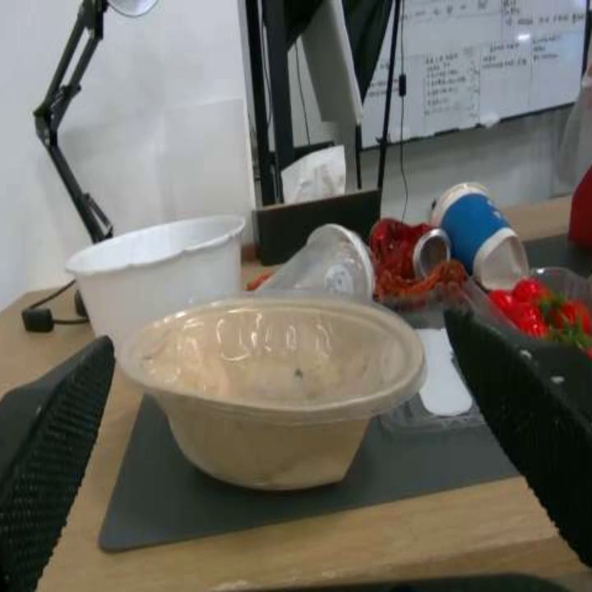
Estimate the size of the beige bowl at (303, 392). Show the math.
Physical size ≈ 14.4 cm
Opposite edges: (147, 392), (415, 392)
Size in pixels = 415 − 147 = 268 px
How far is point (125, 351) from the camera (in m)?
0.28
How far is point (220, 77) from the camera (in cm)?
75.1
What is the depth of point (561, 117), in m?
2.75
